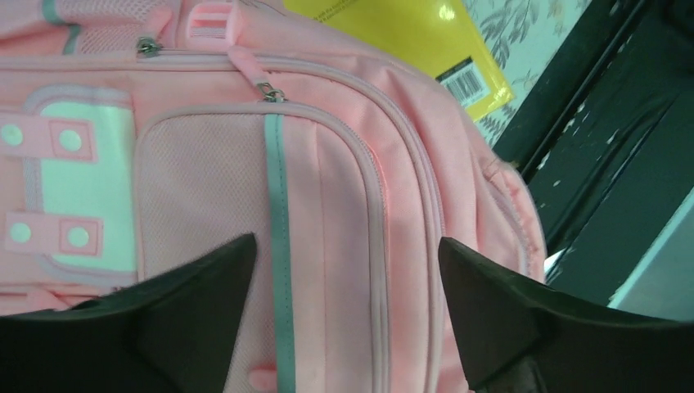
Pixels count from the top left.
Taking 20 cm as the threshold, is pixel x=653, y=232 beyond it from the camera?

yep

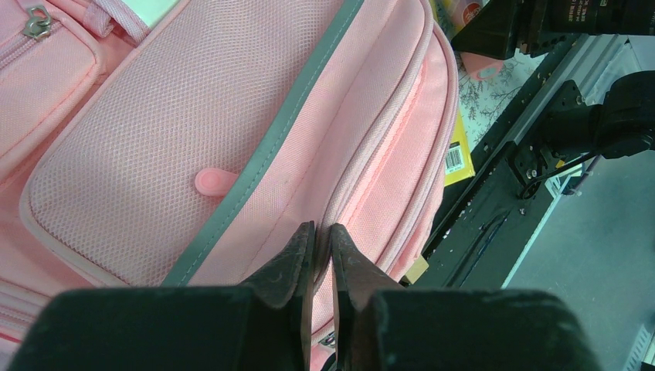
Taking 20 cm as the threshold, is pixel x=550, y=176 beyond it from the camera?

yep

